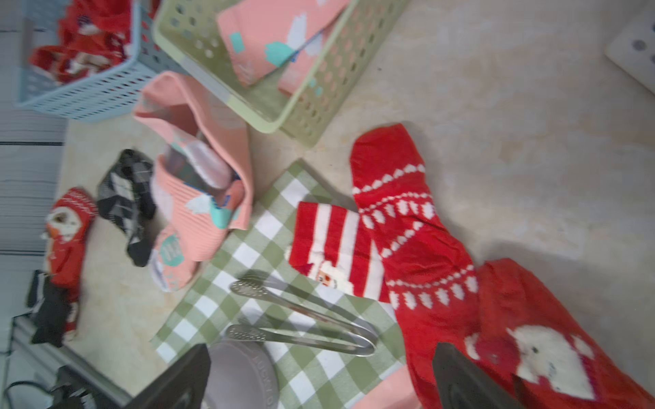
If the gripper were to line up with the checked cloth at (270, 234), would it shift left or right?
Left
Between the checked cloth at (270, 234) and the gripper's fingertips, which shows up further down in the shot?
The gripper's fingertips
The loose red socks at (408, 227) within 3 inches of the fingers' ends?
No
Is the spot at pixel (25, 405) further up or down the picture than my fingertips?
Down
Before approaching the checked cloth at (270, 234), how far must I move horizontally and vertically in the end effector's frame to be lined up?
2.5 inches left, 1.9 inches down
